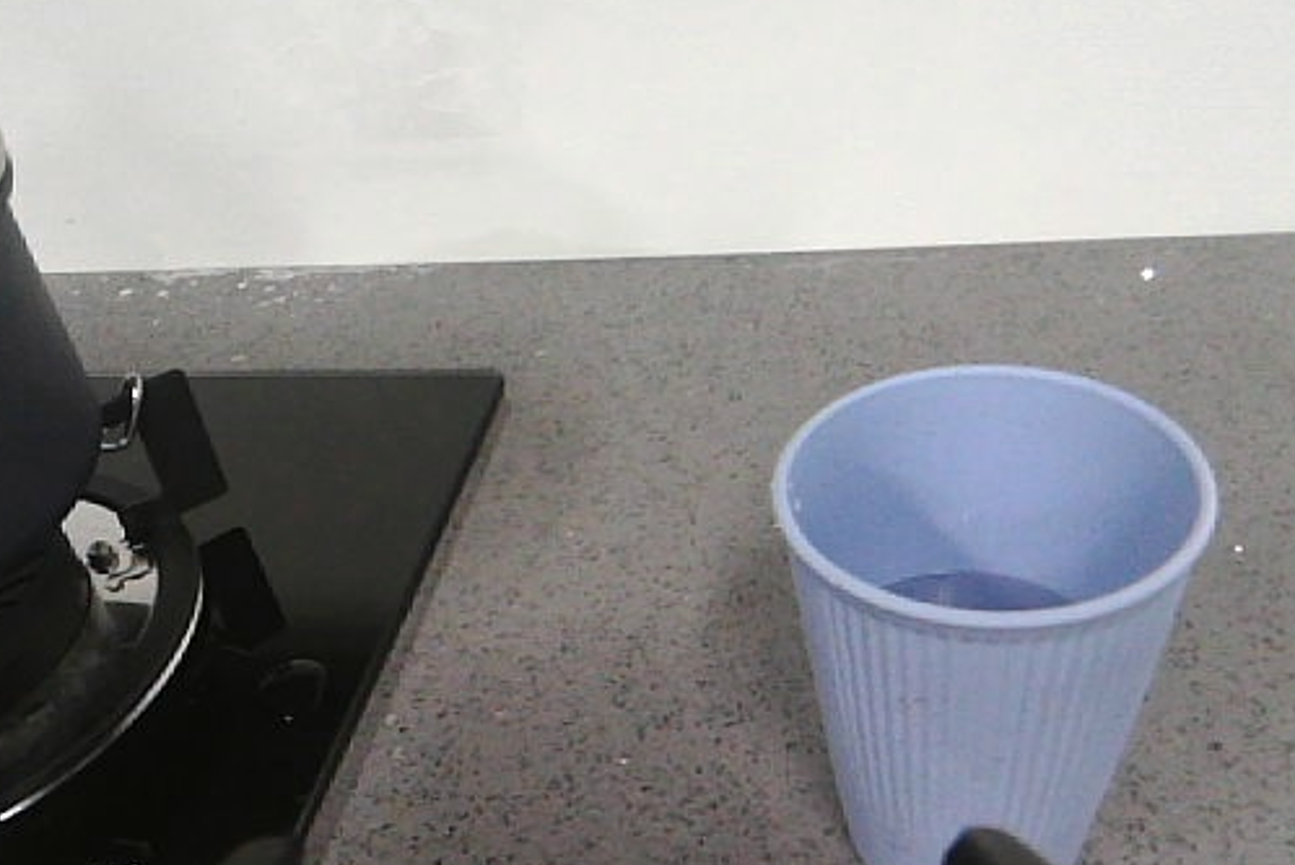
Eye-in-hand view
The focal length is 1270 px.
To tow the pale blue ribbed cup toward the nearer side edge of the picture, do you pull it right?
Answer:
yes
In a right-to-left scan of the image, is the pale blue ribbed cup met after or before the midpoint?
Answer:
before
